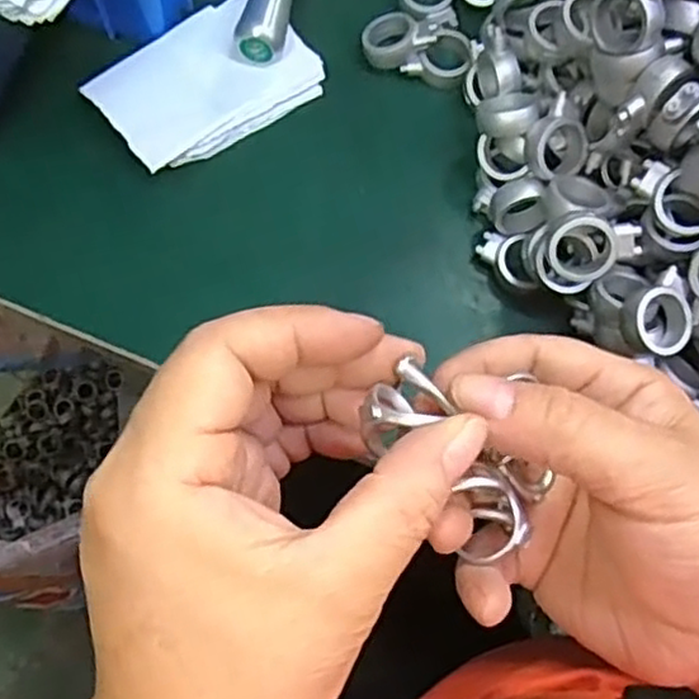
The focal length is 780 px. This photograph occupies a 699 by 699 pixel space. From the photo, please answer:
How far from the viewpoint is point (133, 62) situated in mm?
350

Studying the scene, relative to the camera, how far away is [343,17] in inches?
14.92

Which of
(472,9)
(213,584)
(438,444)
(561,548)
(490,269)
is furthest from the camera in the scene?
(472,9)

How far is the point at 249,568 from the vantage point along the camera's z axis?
6.46 inches

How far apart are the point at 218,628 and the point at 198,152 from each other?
238 millimetres

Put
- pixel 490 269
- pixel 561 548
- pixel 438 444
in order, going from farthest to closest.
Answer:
pixel 490 269
pixel 561 548
pixel 438 444

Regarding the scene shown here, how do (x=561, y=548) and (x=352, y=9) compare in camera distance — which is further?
(x=352, y=9)

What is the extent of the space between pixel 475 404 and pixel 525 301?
5.70 inches

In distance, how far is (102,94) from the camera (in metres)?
0.344

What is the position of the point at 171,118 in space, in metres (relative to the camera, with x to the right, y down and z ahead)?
(-0.077, -0.101, 0.343)

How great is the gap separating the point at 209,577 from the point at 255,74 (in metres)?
0.258

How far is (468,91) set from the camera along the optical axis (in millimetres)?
357

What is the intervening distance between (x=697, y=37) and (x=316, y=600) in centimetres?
24.4

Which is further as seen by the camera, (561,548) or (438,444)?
(561,548)

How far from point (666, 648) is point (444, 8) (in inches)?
11.53

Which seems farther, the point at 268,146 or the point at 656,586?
the point at 268,146

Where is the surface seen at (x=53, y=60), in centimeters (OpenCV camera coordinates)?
(-13.5, -13.2, 35.8)

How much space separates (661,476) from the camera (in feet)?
0.621

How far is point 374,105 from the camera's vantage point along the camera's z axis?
1.189 ft

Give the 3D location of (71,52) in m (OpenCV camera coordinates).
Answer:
(-0.127, -0.135, 0.359)

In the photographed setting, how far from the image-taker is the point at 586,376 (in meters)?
0.221

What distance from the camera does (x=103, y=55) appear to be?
0.362 meters

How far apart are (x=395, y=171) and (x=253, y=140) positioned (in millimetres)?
65
